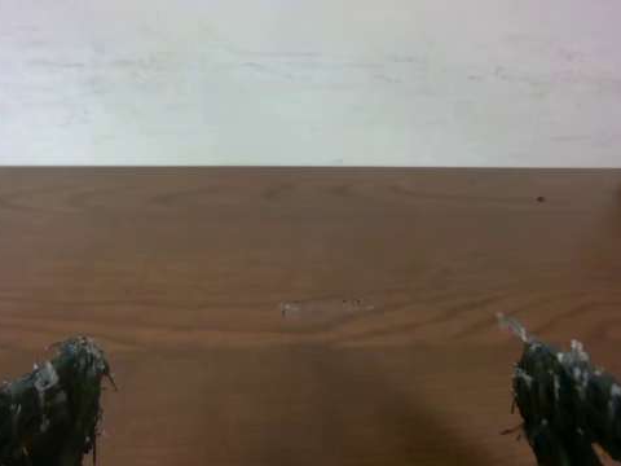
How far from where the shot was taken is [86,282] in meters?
0.374

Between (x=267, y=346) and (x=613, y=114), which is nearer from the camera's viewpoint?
(x=267, y=346)

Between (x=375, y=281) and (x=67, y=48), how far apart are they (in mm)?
475

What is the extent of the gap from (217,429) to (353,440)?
0.085m

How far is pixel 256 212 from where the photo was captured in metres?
0.499

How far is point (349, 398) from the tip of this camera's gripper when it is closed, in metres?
0.209

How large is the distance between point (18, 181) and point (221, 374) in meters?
0.441

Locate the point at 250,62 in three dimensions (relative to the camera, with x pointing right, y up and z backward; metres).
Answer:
(-0.079, 0.222, -0.543)

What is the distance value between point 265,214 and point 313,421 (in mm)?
274

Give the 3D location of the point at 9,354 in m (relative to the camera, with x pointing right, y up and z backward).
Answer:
(-0.222, -0.089, -0.301)

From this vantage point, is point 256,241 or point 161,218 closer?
point 256,241

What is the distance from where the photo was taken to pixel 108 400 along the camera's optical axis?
0.274m

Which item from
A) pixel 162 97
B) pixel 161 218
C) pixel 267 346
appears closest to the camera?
pixel 267 346

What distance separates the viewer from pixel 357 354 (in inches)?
12.59

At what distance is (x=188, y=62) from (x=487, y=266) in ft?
1.424

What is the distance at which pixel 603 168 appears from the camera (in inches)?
26.14

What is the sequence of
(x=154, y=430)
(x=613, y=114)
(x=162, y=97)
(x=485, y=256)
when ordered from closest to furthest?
(x=154, y=430) < (x=485, y=256) < (x=162, y=97) < (x=613, y=114)

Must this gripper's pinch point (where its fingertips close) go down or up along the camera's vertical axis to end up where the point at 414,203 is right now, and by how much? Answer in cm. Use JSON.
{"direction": "up", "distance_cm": 7.1}

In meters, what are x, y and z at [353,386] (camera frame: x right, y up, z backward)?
(0.030, -0.107, -0.295)

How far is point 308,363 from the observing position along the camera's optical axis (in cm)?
31.0

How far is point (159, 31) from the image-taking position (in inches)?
20.22

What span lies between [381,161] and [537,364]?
1.842 feet

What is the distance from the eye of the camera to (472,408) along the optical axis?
0.932 ft

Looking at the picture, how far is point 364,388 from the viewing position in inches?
11.56

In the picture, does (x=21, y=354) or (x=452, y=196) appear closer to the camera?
(x=21, y=354)

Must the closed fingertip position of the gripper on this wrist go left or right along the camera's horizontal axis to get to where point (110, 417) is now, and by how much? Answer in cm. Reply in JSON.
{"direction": "left", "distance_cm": 12.5}

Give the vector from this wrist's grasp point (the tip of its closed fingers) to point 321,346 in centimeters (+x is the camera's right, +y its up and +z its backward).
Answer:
(1.1, -5.3, -22.9)
